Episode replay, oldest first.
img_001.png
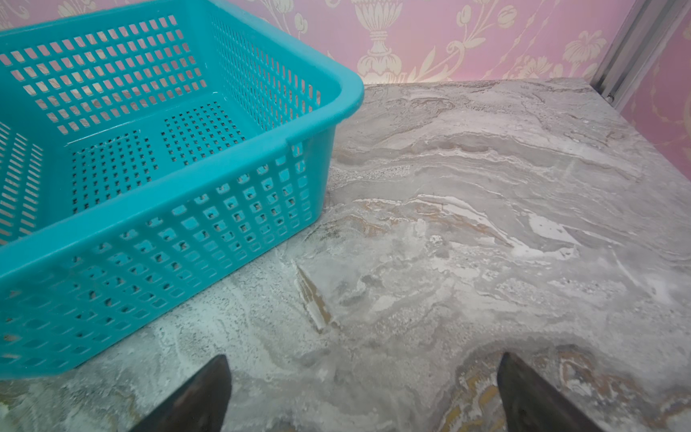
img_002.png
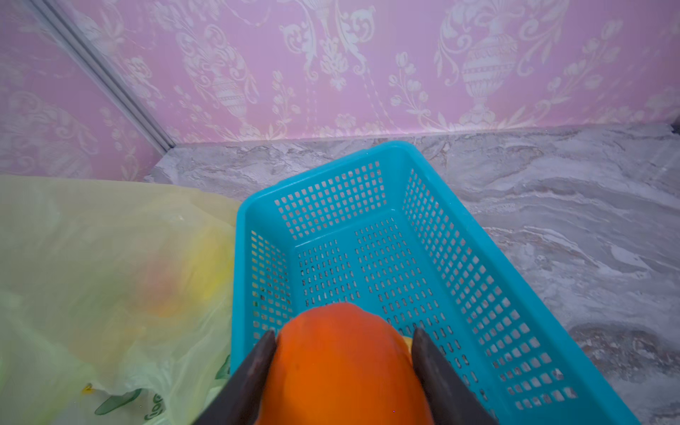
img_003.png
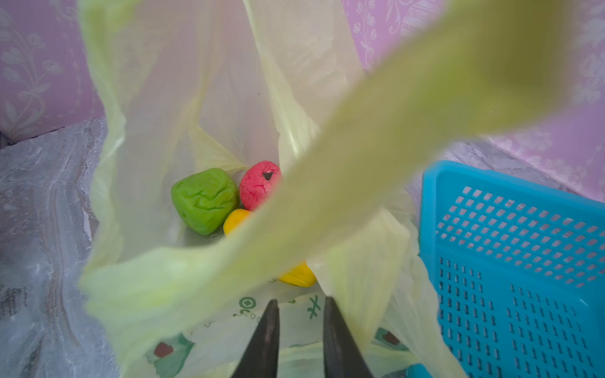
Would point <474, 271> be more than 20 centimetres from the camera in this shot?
Yes.

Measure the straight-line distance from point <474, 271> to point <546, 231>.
8.3 centimetres.

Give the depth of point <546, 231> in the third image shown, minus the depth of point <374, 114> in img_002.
-28.6 centimetres.

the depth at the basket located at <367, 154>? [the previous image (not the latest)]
34.7 centimetres.

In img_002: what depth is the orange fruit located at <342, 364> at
6.8 centimetres.

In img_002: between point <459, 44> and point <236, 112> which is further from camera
Point <236, 112>.

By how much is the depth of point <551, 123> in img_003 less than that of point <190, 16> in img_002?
9.4 centimetres.

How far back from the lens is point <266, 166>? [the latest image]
29.0 centimetres.

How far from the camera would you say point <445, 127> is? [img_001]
30.1 centimetres.

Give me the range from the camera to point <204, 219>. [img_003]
25.5 centimetres.

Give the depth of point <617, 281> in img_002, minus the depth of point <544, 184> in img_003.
-10.2 centimetres.

